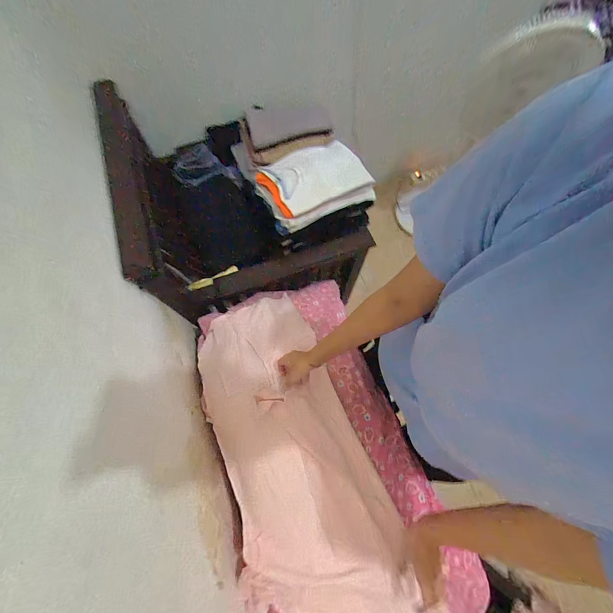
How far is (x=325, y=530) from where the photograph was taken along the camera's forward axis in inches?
21.71

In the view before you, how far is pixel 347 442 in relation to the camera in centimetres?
60.9

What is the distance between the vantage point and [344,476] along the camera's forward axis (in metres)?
0.580

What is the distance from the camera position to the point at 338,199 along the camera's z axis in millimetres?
792

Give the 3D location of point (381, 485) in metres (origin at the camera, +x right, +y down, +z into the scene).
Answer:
(0.162, 0.385, 0.583)

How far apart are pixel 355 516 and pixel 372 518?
33mm

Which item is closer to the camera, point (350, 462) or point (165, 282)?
point (350, 462)

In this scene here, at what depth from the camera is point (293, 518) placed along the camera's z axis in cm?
57.2

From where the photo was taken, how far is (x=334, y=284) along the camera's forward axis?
0.926 metres

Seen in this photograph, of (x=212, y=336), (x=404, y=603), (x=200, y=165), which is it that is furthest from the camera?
(x=200, y=165)

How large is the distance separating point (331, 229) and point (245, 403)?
58.9 cm

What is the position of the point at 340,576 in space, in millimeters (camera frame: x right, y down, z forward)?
(67, 527, 530)

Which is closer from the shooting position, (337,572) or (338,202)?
(337,572)

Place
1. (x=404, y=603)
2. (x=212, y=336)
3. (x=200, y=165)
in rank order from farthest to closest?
(x=200, y=165) > (x=212, y=336) > (x=404, y=603)

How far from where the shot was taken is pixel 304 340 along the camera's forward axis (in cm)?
71.5

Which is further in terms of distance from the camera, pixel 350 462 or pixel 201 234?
pixel 201 234

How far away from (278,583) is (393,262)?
1006 mm

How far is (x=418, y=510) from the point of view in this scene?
1.908 feet

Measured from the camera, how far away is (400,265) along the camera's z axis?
1114 mm

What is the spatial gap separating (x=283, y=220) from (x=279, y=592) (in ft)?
2.758

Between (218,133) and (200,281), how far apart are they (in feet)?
1.840

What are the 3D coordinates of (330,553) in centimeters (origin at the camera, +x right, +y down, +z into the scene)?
(4.9, 49.1, 53.9)

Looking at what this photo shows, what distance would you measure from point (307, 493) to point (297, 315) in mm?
438
